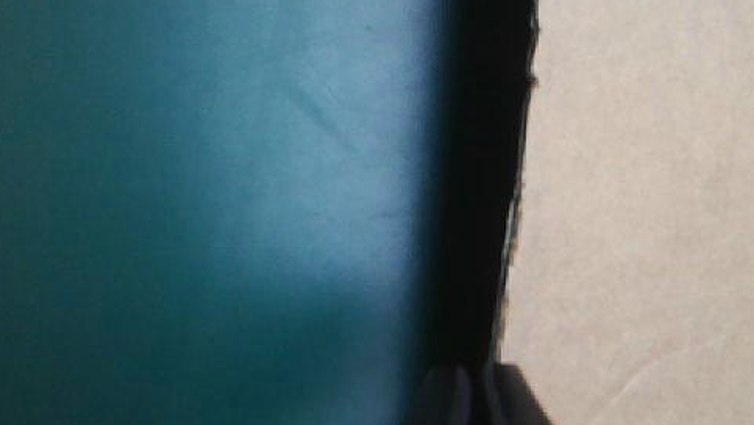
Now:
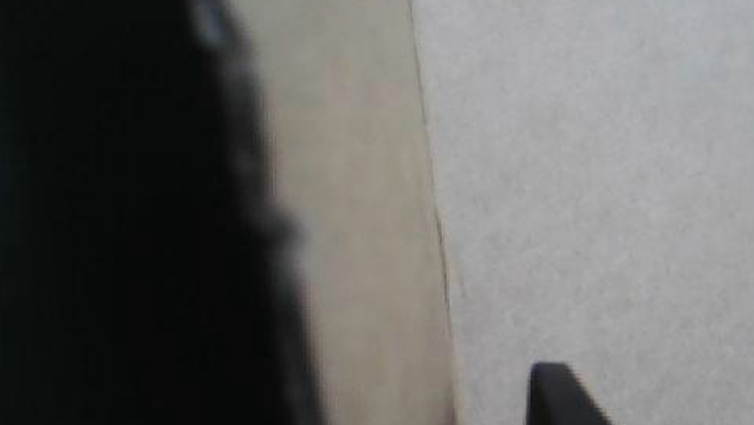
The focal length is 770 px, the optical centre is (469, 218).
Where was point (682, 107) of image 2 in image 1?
out of view
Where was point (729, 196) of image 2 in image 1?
out of view
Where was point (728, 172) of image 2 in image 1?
out of view
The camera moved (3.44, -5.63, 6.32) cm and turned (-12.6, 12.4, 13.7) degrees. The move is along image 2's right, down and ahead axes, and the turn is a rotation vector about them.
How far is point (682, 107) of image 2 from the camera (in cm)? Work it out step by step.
Same point in image 1: out of view, so can't triangulate
Depth by eye ≈ 18.6 cm
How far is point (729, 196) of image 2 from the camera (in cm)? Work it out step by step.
Same point in image 1: out of view, so can't triangulate
Depth by eye ≈ 20.3 cm
